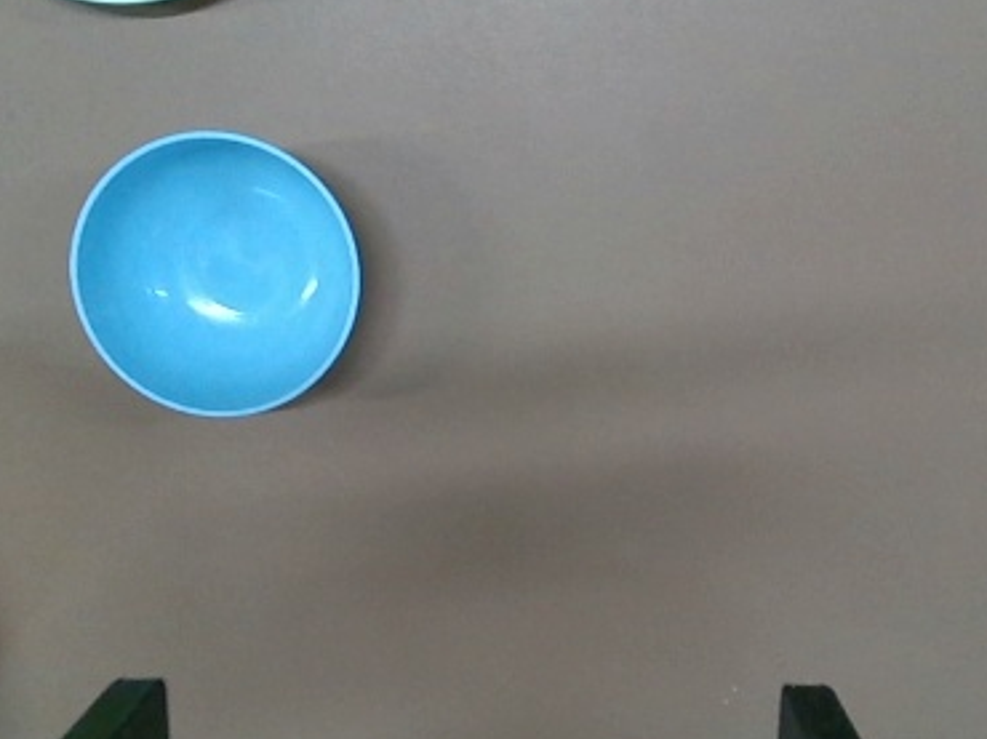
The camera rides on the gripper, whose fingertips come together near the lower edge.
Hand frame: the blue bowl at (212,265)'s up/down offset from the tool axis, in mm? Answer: Up 56 mm.
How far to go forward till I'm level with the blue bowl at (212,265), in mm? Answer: Approximately 359 mm.
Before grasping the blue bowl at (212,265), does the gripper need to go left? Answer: Yes.
